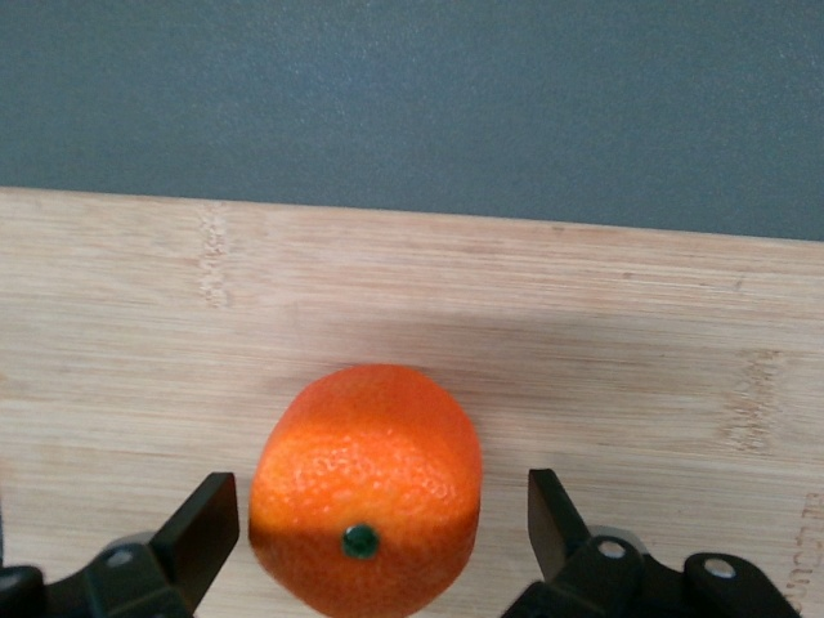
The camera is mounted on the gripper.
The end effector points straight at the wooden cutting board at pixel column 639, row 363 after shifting 85 mm to the right and 46 mm up.
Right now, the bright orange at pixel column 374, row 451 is 52 mm from the gripper tips.
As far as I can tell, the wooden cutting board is 165 mm from the camera.
